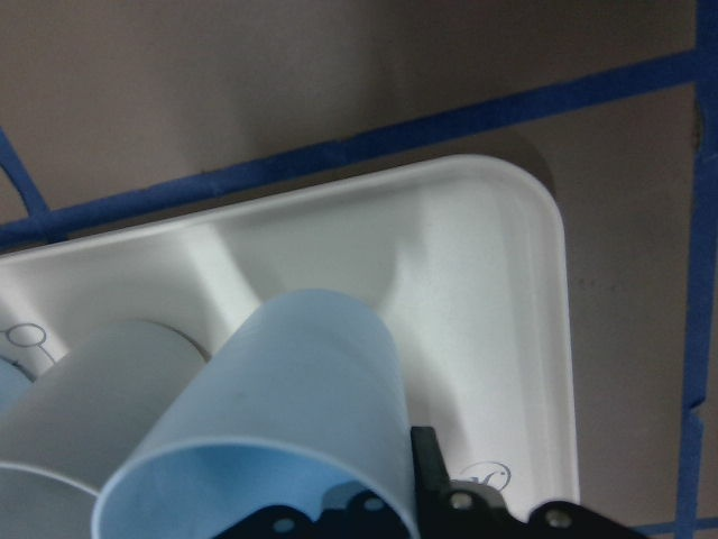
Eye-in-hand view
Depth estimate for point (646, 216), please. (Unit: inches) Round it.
8 inches.
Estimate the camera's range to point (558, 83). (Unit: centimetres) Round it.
It's about 17 centimetres away.
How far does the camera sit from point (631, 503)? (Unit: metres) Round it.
0.27 metres.
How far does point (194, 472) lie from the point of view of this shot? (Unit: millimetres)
159 millimetres or so.
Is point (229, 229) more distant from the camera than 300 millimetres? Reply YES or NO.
NO
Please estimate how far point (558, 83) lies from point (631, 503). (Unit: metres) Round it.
0.22 metres
